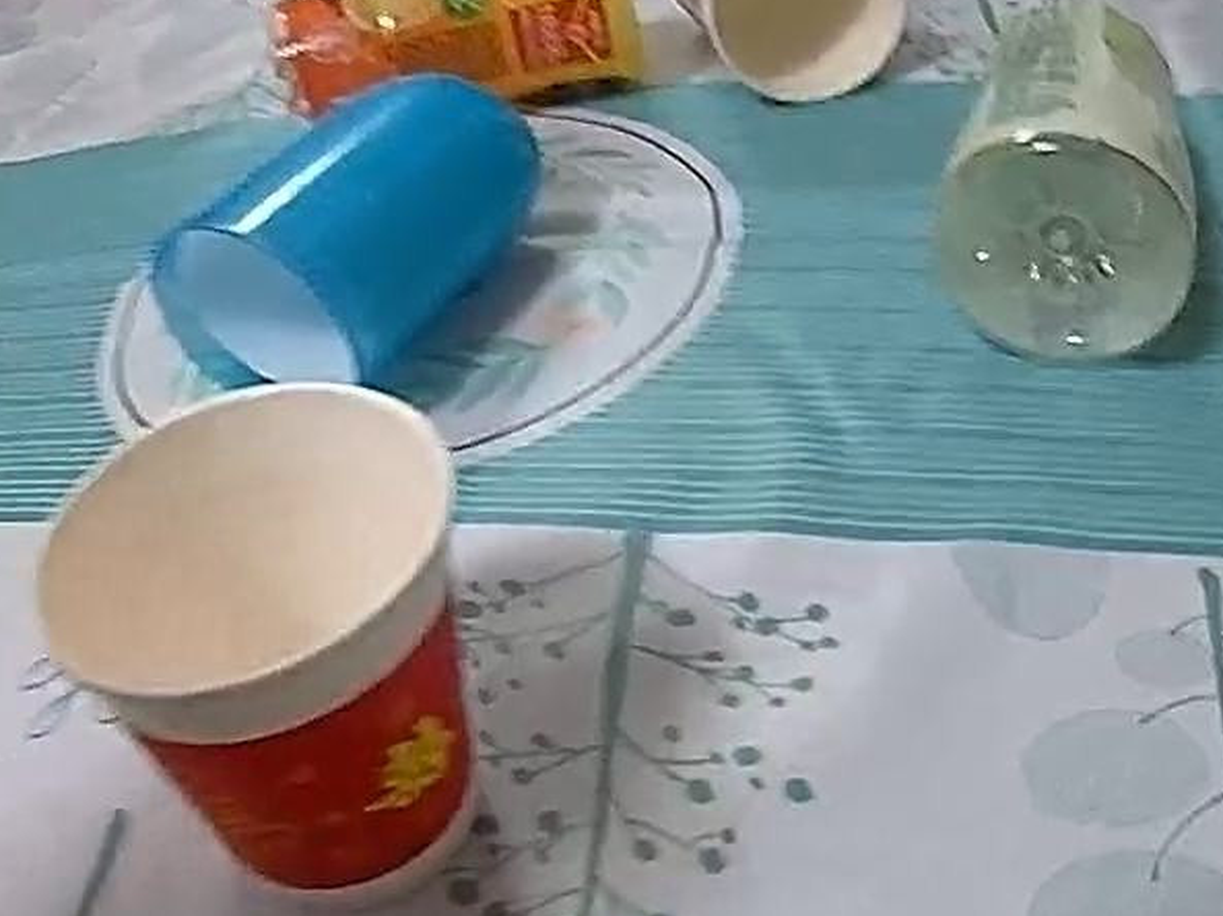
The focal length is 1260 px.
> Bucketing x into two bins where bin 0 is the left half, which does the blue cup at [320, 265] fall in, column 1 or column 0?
column 0
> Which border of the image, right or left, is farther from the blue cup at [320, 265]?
right
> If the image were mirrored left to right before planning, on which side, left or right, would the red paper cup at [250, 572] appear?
right
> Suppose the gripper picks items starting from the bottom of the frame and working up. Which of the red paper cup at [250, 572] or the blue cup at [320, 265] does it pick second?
the blue cup
